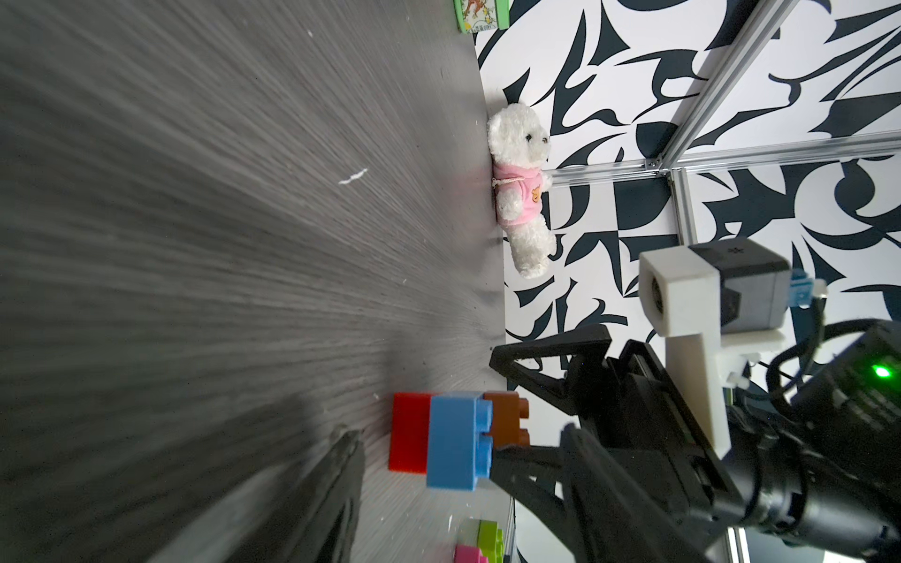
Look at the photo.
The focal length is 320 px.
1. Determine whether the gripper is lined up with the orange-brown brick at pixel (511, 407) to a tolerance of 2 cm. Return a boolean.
false
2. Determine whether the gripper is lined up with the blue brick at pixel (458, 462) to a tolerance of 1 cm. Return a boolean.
false
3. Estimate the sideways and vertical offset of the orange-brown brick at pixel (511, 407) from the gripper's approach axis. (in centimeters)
right by 2.7 cm, then down by 4.6 cm
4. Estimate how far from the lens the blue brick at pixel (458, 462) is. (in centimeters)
12.3 cm
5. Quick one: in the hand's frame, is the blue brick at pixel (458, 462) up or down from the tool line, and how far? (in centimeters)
down by 3.0 cm
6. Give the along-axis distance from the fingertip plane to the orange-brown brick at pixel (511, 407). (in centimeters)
5.4 cm
